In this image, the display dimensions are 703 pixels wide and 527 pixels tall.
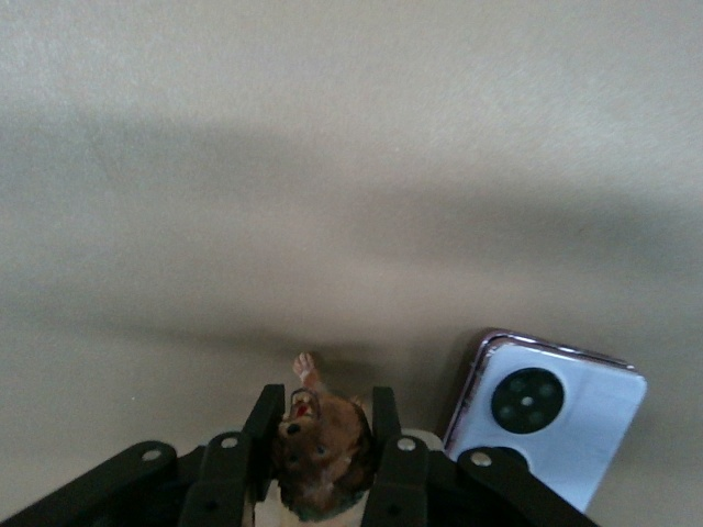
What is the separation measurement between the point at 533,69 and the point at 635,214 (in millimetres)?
73

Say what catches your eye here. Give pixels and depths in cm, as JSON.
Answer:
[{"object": "orange-brown lion statue", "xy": [322, 450], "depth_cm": 12.0}]

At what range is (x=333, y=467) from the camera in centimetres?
11.9

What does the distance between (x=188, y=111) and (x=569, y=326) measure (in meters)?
0.179

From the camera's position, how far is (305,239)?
0.171 metres

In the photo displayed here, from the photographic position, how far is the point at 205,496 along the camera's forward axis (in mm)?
88

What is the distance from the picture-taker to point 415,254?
0.572ft

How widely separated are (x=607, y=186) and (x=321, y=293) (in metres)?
0.124

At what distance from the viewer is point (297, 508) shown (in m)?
0.121

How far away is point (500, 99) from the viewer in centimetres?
15.9

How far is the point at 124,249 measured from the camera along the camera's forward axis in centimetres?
16.9

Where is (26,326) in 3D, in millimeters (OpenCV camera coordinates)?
(-137, 24, 176)

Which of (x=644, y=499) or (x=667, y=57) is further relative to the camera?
(x=644, y=499)

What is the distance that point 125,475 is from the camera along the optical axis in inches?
3.97

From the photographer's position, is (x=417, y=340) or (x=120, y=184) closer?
(x=120, y=184)

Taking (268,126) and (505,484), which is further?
(268,126)

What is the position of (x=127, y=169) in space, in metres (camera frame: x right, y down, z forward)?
(-0.086, -0.038, 0.161)

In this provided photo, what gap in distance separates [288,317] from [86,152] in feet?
0.326
